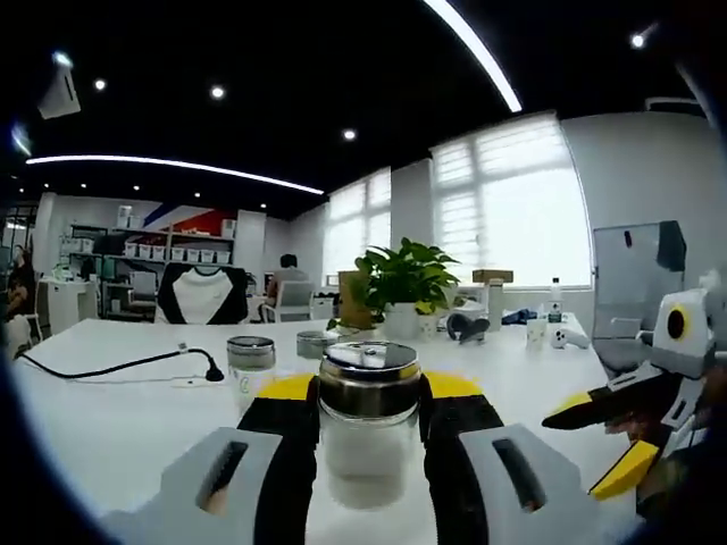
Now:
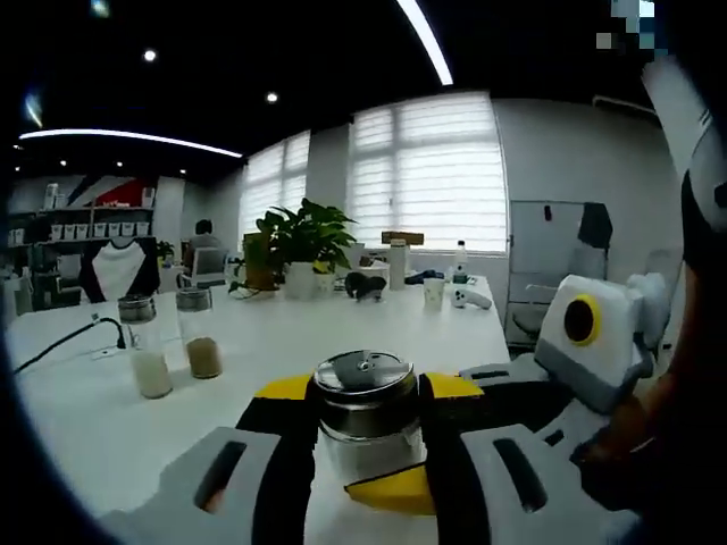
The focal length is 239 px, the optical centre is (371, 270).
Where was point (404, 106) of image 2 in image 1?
[479, 137]
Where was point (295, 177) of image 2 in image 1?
[380, 214]
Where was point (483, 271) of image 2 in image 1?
[570, 307]
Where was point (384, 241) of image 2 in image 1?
[475, 279]
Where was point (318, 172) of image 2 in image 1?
[402, 209]
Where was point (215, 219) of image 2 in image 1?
[299, 254]
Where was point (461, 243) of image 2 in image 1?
[556, 280]
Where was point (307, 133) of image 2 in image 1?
[387, 170]
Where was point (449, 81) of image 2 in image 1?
[518, 107]
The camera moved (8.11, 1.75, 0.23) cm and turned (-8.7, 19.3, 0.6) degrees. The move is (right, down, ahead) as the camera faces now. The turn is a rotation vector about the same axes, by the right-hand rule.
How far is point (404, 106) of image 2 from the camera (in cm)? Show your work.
Match in image 1: (479, 137)
Lens distortion: too large to triangulate
Estimated depth ≈ 219.7 cm
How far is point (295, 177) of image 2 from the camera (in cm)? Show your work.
Match in image 1: (380, 214)
Lens distortion: too large to triangulate
Estimated depth ≈ 300.8 cm
